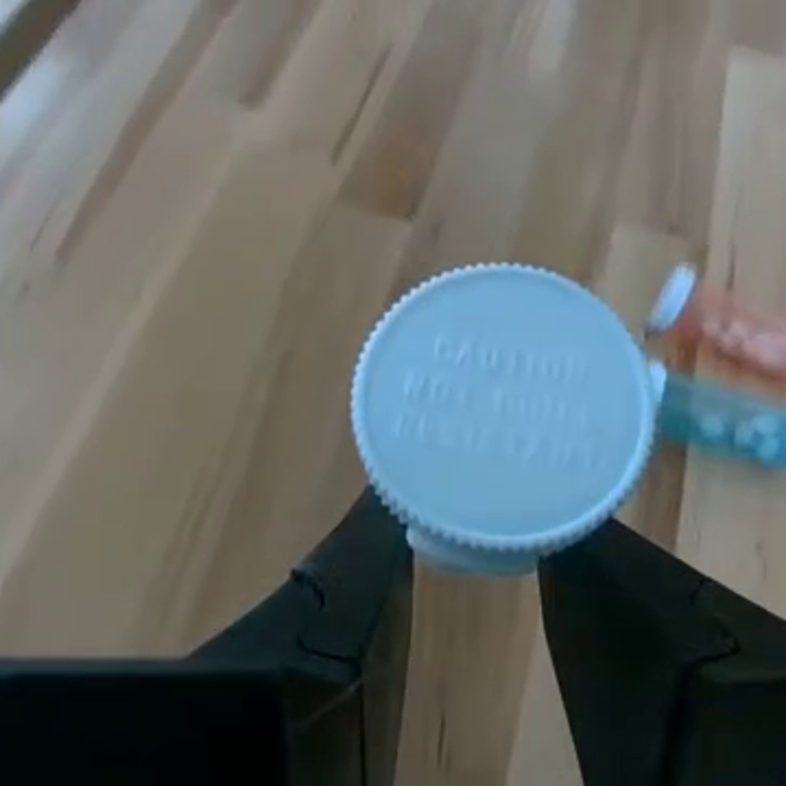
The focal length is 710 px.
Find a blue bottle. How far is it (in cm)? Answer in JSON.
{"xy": [715, 418], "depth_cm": 26.7}
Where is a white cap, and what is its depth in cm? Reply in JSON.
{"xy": [501, 396], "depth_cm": 7.2}
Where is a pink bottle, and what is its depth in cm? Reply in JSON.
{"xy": [701, 315], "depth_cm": 29.9}
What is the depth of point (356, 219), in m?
0.315
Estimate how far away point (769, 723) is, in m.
0.050
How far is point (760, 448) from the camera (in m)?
0.265
